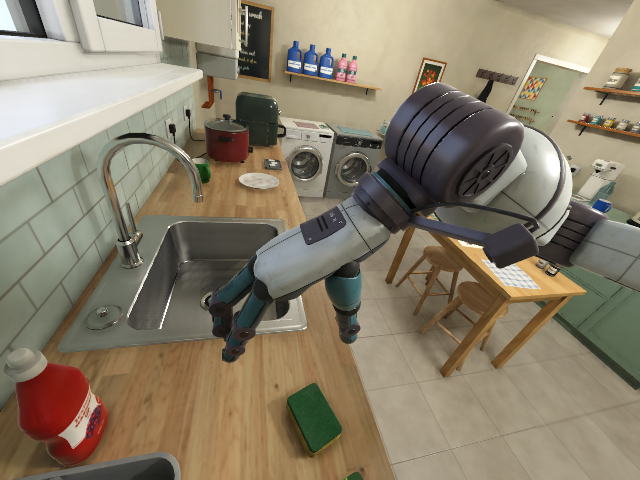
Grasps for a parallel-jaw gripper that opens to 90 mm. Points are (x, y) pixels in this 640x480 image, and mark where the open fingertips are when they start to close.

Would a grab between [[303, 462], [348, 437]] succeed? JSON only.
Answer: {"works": false, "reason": "off_balance"}

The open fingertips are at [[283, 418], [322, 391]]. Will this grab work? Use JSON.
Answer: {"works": true}

